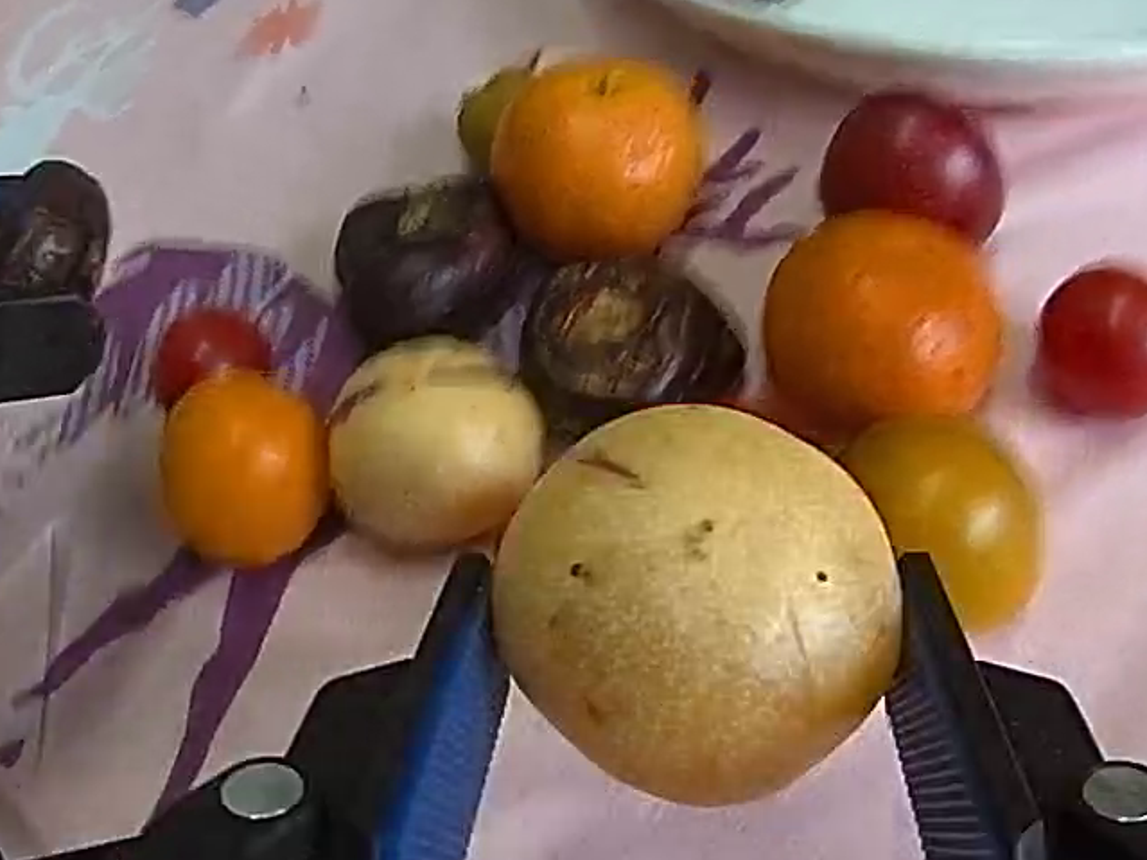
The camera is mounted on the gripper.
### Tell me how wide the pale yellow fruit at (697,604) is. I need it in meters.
roughly 0.040 m

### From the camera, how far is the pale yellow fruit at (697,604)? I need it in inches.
roughly 3.8 in

